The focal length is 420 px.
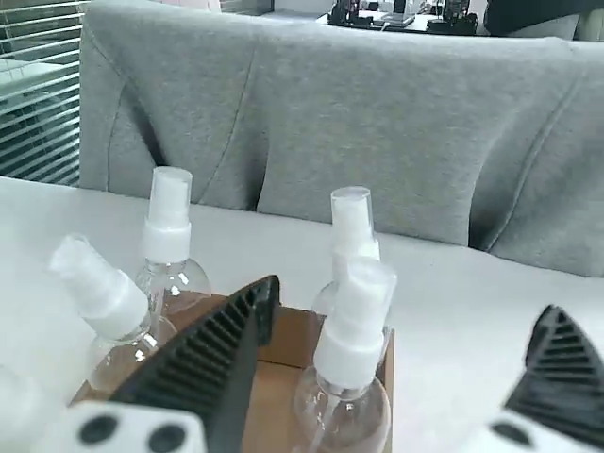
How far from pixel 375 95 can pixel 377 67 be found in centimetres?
2.3

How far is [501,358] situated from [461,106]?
0.21m

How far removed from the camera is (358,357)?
0.15m

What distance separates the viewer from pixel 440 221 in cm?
42.7

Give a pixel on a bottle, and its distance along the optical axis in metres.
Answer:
(347, 352), 0.150 metres

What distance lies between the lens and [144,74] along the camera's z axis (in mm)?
393

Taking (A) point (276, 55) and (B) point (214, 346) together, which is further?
(A) point (276, 55)

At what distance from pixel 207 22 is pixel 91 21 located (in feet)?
0.32

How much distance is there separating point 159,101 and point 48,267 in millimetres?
182

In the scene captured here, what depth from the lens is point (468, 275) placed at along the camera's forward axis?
40.1 centimetres

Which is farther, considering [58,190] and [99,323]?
[58,190]

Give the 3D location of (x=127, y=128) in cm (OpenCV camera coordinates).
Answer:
(-18.6, -10.0, 43.5)

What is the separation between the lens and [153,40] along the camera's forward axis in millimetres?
376

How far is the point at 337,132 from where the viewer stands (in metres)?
0.40

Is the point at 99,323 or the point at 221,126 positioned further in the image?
the point at 221,126

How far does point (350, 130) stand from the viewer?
396 mm

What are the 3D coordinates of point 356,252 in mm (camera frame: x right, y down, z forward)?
(22, 12, 200)

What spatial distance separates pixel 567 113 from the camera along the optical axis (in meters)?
0.36
